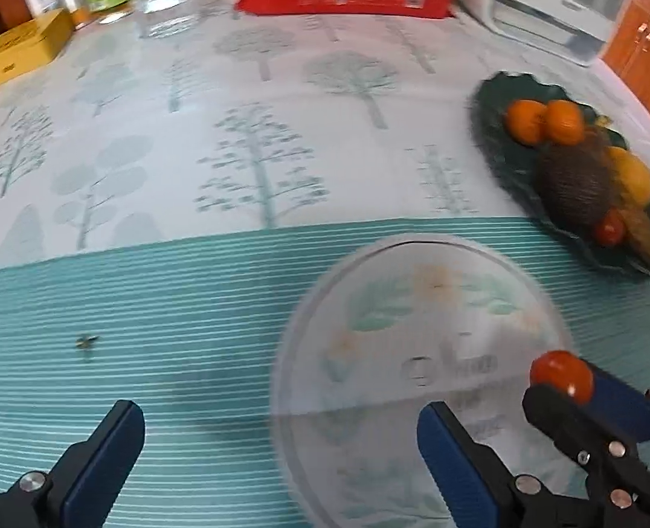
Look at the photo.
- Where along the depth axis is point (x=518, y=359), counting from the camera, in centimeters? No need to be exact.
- 20 cm
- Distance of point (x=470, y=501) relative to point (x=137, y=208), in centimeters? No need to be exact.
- 25 cm
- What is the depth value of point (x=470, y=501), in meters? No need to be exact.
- 0.07 m
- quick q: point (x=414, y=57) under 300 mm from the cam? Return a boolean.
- false
